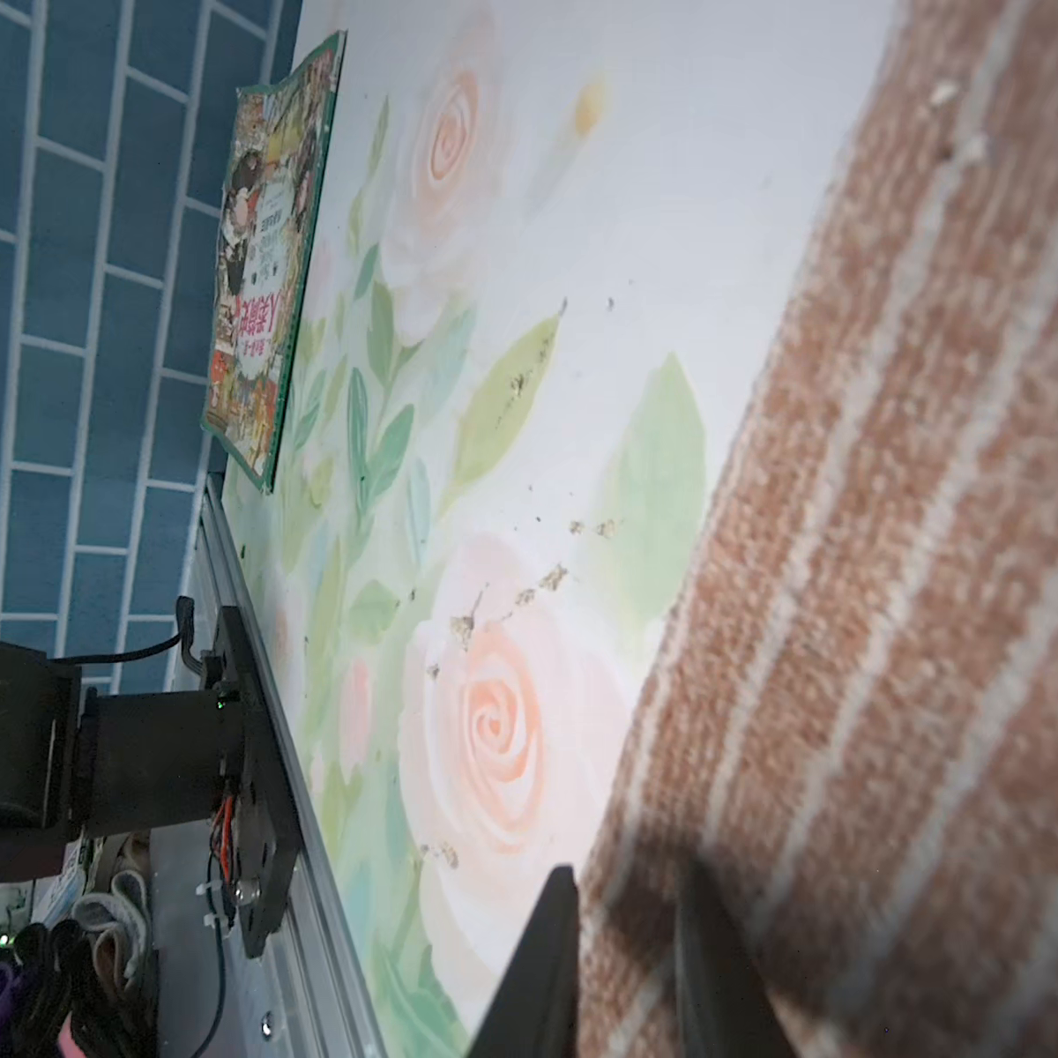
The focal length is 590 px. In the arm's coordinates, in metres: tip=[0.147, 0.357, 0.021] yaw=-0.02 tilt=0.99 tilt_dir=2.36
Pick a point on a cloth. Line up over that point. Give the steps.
Cloth: at (1041, 733)
Going straight down, the gripper lands at: (654, 866)
Gap right in the image ≈ 0.057 m
Gap up in the image ≈ 0.027 m
Image right, in the arm's axes = (cos(yaw), sin(yaw)) = (cos(-0.02), sin(-0.02)) = (1.000, -0.020)
Image up, in the arm's axes = (-sin(yaw), cos(yaw)) = (0.020, 1.000)
Move = gap right × image right + gap up × image up = 0.057 × (1.000, -0.020) + 0.027 × (0.020, 1.000) = (0.058, 0.026) m
Goal = tip + move = (0.147, 0.357) + (0.058, 0.026) = (0.205, 0.383) m
Length of the move = √(0.058² + 0.026²) = 0.064 m
Lined up before moving (within 0.02 m)? 0.064 ≥ 0.02, so no
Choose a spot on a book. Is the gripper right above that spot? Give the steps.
Book: at (283, 115)
Going straight down, the gripper lands at: (654, 866)
Gap right in the image ≈ -0.292 m
Gap up in the image ≈ 0.324 m
Image right, in the arm's axes = (cos(yaw), sin(yaw)) = (cos(-0.02), sin(-0.02)) = (1.000, -0.020)
Image up, in the arm's axes = (-sin(yaw), cos(yaw)) = (0.020, 1.000)
Move = gap right × image right + gap up × image up = -0.292 × (1.000, -0.020) + 0.324 × (0.020, 1.000) = (-0.286, 0.330) m
Goal = tip + move = (0.147, 0.357) + (-0.286, 0.330) = (-0.139, 0.687) m
Length of the move = √((-0.286)² + 0.330²) = 0.437 m
Lined up (within 0.02 m)? 0.437 ≥ 0.02, so no
